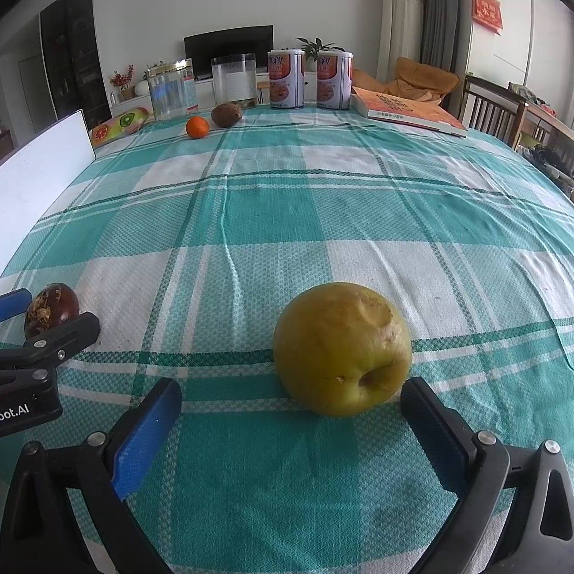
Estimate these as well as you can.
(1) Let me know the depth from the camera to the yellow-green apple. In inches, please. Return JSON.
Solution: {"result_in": 3.1}
